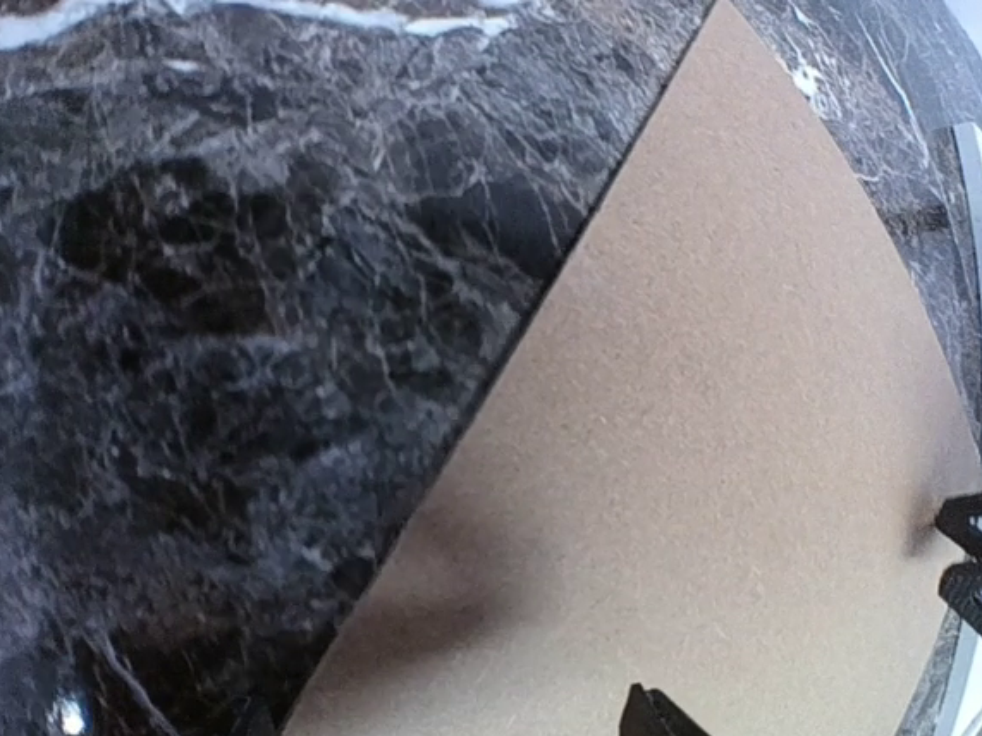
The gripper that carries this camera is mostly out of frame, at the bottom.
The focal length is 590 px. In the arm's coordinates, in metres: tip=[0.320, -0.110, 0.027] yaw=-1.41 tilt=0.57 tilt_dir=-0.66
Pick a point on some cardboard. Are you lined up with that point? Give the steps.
Cardboard: pixel (700, 473)
Where the gripper would land: (416, 690)
Error right in the image ~ 0.075 m
Error up in the image ~ 0.036 m
Image right, in the arm's axes = (cos(yaw), sin(yaw)) = (cos(-1.41), sin(-1.41)) = (0.160, -0.987)
Image up, in the arm's axes = (-sin(yaw), cos(yaw)) = (0.987, 0.160)
Move = error right * image right + error up * image up = 0.075 * (0.160, -0.987) + 0.036 * (0.987, 0.160) = (0.048, -0.068) m
New position = tip + move = (0.320, -0.110) + (0.048, -0.068) = (0.368, -0.178) m
Length of the move = sqrt(0.048**2 + (-0.068)**2) = 0.083 m
Lined up (within 0.02 m)? 0.083 >= 0.02, so no
